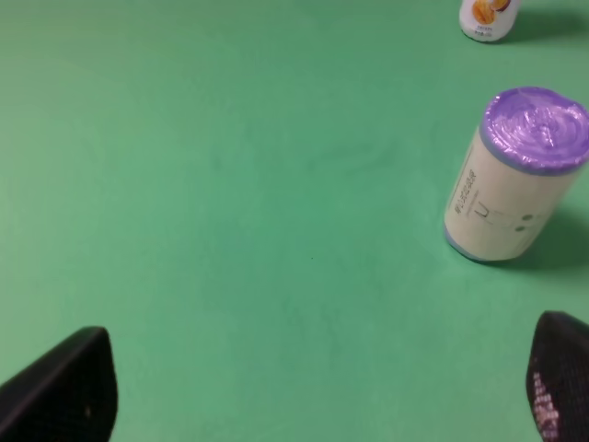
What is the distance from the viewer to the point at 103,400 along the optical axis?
4.02 inches

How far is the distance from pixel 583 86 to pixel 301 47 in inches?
9.08

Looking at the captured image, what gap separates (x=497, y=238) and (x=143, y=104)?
284mm

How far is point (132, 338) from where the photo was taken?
1.060 ft

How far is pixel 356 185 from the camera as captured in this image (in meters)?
0.393

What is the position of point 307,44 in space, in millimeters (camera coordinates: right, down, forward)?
(13, -150, 485)

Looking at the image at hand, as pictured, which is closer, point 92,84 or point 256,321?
point 256,321

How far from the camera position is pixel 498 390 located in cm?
30.5

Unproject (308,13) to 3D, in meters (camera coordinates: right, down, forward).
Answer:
(0.014, -0.185, 0.510)

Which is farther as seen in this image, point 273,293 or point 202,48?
point 202,48

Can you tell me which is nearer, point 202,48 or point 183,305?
point 183,305

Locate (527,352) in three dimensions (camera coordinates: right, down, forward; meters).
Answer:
(0.133, 0.076, 0.319)

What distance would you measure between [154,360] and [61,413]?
0.772 feet

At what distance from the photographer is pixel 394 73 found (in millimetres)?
462

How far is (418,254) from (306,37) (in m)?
0.235

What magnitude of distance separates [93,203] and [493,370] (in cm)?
27.4

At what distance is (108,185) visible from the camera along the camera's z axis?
394mm

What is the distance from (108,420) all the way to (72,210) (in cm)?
30.3

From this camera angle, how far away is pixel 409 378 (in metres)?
0.309

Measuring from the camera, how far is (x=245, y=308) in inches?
13.20

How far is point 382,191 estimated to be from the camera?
0.389m
